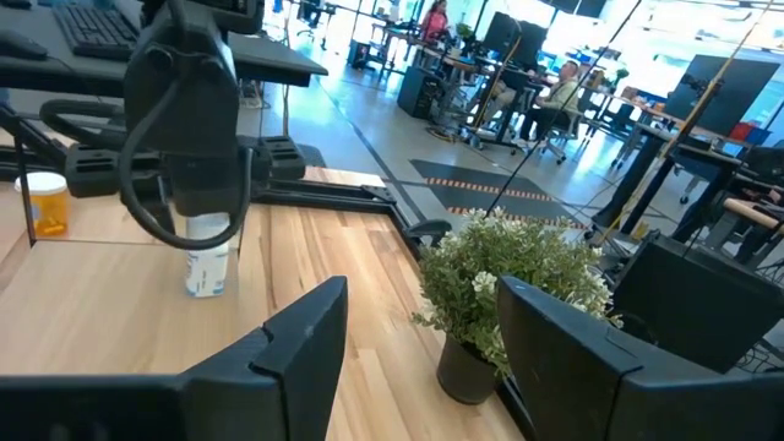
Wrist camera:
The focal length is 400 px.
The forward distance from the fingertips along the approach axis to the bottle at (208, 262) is 251 millimeters.
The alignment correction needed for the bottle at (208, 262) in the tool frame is 190 millimeters to the left and 115 millimeters down.
